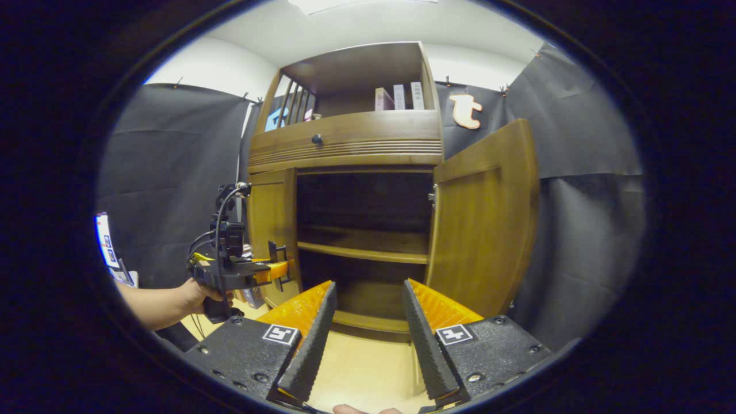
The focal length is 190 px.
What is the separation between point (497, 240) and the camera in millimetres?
121

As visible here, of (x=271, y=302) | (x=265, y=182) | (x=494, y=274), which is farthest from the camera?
(x=271, y=302)

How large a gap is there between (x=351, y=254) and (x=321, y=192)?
408 millimetres

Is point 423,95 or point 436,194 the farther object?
point 423,95

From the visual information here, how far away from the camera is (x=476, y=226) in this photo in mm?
163

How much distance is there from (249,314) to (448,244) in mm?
780

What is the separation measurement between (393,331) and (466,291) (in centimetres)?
45.1

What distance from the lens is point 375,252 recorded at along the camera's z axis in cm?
42.8

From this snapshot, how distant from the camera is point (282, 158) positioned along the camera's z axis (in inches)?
17.02

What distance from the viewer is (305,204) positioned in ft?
2.464

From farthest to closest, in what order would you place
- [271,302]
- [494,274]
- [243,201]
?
[243,201] > [271,302] > [494,274]

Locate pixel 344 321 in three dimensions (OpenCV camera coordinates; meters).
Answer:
(-0.080, 0.407, 0.501)

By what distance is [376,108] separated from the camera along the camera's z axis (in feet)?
1.958

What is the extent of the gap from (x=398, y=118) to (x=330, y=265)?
728 millimetres

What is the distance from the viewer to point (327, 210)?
739 mm

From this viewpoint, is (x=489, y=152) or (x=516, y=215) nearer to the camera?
(x=516, y=215)

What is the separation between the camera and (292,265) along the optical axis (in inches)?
13.36

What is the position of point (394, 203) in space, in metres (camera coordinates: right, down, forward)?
(0.091, -0.034, 0.668)

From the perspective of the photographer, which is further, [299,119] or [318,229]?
[299,119]

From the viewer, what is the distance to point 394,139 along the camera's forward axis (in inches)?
14.24

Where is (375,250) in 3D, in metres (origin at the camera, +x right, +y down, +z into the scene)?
(0.014, 0.109, 0.437)

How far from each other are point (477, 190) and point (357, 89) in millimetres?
882

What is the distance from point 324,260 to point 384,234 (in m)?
0.384
